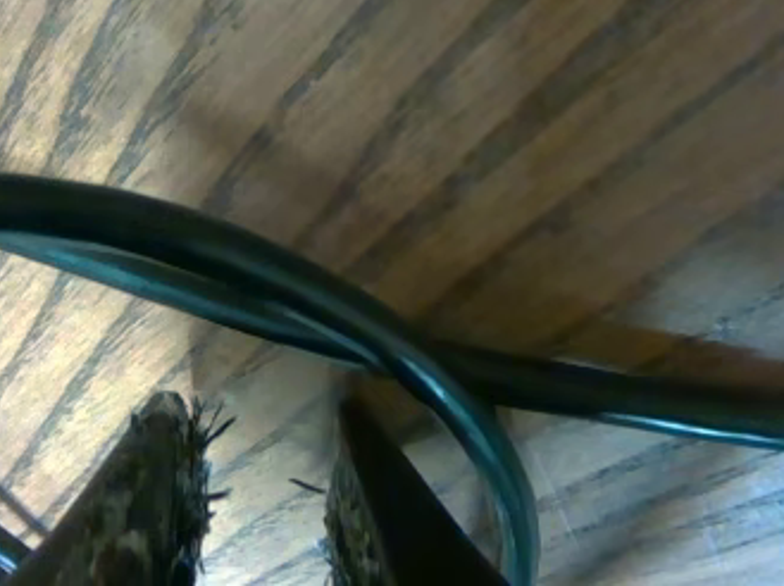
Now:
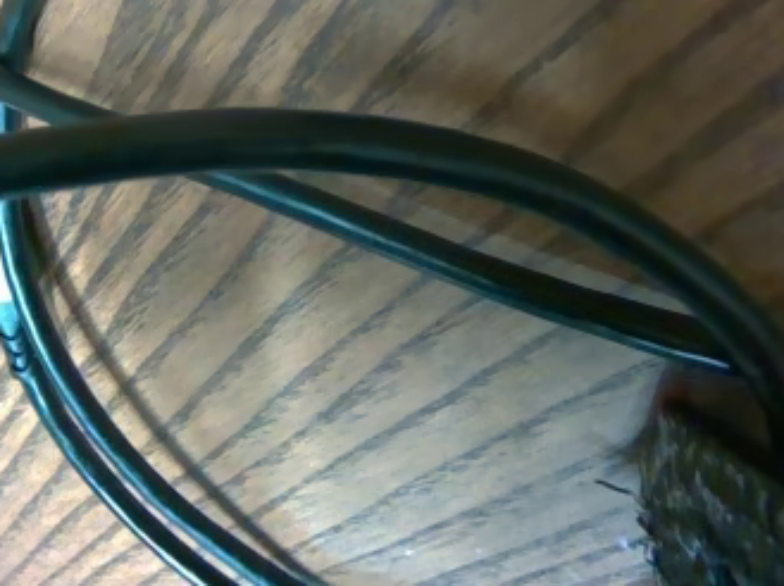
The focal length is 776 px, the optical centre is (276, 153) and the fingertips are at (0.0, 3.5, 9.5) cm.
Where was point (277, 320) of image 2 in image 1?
[97, 361]
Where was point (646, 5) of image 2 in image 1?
[401, 17]
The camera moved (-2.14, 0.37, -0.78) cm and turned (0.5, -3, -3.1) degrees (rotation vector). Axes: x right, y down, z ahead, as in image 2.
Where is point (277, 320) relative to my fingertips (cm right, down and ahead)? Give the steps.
Same point in image 1: (97, 361)
Lens distortion: small
Without the rotation = (97, 361) rotated by (-0.5, 3, 3.1) degrees = (128, 357)
Parallax in x = 128 - 277 = -149 px
Pixels from centre = 128 - 276 = -148 px
Depth = (focal length * move right - pixels from centre * move ahead) / parallax = (776 * (-2.14) - (-148) * (-0.78)) / (-149) = (-1660.64 - 115.44) / (-149) = -1776.08 / (-149) = 11.9 cm
Right of the camera = (x - centre x) * depth / focal length = (277 - 276) * 11.9 / 776 = 0.0 cm
Down from the camera = (y - centre y) * depth / focal length = (320 - 153) * 11.9 / 776 = 2.6 cm
From the fingertips = (right, down, depth) - fingertips = (0.0, 2.6, 11.9) - (0.0, 3.5, 9.5) = (0.0, -0.9, 2.4) cm
If I closed now, would that point be between the fingertips? no
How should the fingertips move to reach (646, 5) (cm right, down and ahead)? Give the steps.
Same point in image 1: (401, 17)
Lens distortion: small
Without the rotation = (401, 17) rotated by (-0.5, 3, 3.1) degrees = (450, 31)
Parallax in x = 450 - 646 = -196 px
Pixels from centre = 450 - 276 = 174 px
Depth = (focal length * move right - pixels from centre * move ahead) / parallax = (776 * (-2.14) - 174 * (-0.78)) / (-196) = (-1660.64 - (-135.72)) / (-196) = -1524.92 / (-196) = 7.8 cm
Right of the camera = (x - centre x) * depth / focal length = (646 - 276) * 7.8 / 776 = 3.7 cm
Down from the camera = (y - centre y) * depth / focal length = (5 - 153) * 7.8 / 776 = -1.5 cm
From the fingertips = (right, down, depth) - fingertips = (3.7, -1.5, 7.8) - (0.0, 3.5, 9.5) = (3.7, -5.0, -1.7) cm
If I closed now, would that point be between the fingertips? no
